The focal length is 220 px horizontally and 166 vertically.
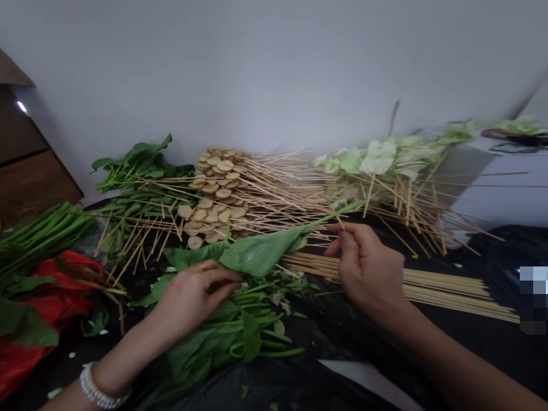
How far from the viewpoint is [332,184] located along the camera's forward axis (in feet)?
2.05

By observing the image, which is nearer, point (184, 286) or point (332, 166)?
point (184, 286)

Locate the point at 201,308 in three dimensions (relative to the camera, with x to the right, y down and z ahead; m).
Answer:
(-0.083, 0.156, 0.240)

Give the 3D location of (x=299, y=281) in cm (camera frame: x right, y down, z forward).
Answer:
(3.9, 16.4, 37.6)

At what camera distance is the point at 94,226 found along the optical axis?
0.41 meters

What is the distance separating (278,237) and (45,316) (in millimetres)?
342

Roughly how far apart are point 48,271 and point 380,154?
67.4 cm

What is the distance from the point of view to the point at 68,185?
20.64 inches

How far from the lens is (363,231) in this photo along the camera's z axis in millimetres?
258

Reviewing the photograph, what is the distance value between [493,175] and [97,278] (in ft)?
2.23

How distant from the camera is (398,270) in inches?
9.61

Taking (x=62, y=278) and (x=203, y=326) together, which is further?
(x=62, y=278)

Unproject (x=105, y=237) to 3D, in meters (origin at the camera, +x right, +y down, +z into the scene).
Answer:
(-0.329, 0.084, 0.377)

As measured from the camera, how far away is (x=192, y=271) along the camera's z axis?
26.6cm

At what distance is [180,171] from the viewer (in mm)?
550

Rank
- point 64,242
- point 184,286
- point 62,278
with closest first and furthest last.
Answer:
1. point 184,286
2. point 62,278
3. point 64,242

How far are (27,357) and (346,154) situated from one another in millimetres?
653

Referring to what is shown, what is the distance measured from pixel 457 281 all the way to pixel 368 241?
27.5cm

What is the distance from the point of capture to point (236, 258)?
0.26m

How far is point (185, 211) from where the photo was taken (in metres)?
0.40

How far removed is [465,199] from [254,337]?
473 millimetres

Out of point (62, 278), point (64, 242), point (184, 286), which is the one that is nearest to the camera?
point (184, 286)
